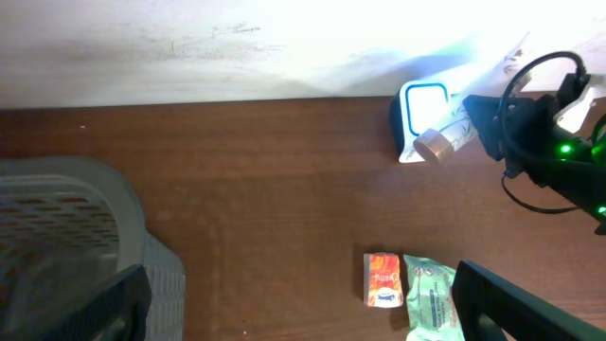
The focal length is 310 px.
Query: In this image, would the packet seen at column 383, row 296 be right or left of the grey basket seen at column 74, row 237?
a) left
b) right
Result: b) right
Query: To head to the grey basket seen at column 74, row 237, should the packet move down or up in the image?
a) down
b) up
Result: b) up
Query: Is the packet too wide to fit between the fingers when they open to 2 centimeters?
a) Yes
b) No
Result: a) Yes
